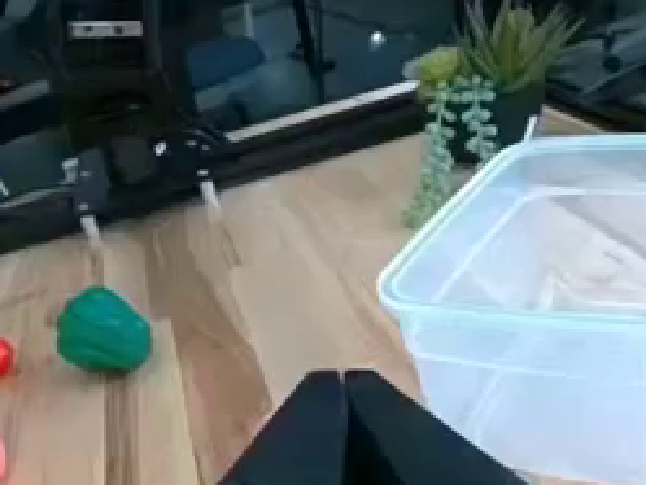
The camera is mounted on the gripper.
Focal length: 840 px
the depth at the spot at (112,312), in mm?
479 mm.
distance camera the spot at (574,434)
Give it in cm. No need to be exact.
32 cm.
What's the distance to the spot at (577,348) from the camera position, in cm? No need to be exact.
28 cm.
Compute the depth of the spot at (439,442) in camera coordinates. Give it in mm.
82 mm.
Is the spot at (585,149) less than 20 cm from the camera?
No.
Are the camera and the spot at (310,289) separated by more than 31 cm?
Yes.
